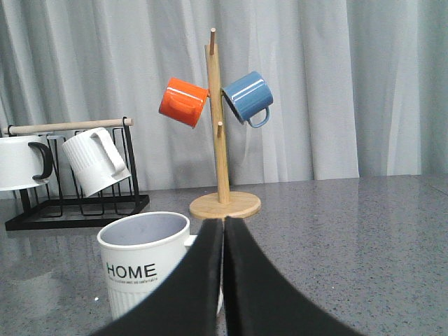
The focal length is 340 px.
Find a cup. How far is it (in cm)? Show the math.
Pixel: (248, 96)
Opposite edges: (233, 112), (270, 91)
Apparent size = √((270 - 233)² + (112 - 91)²) = 43 px
Real size ≈ 7.3 cm
Depth = focal length · real size / apparent size = 340 · 7.3 / 43 = 57.7 cm
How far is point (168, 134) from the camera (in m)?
0.80
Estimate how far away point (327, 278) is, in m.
0.39
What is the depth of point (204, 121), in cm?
77.9
